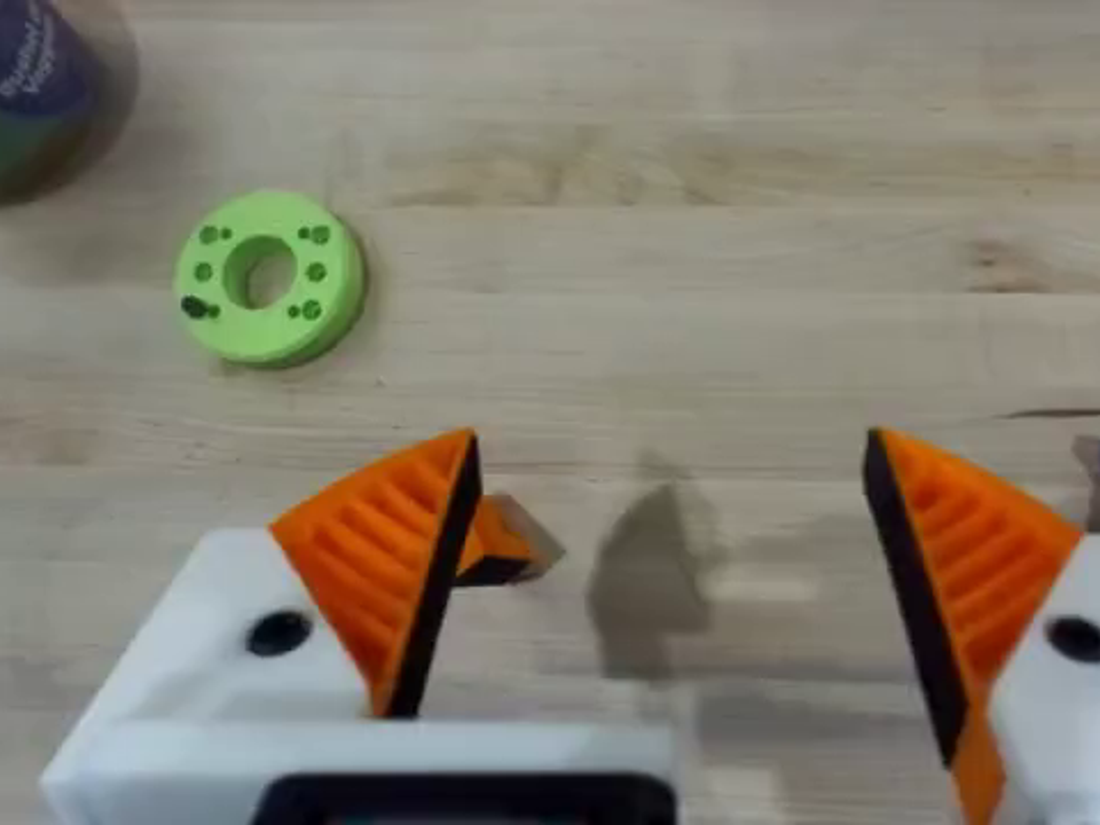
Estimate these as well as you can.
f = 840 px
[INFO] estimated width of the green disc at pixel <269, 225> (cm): 9.1
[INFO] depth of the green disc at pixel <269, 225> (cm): 41.2
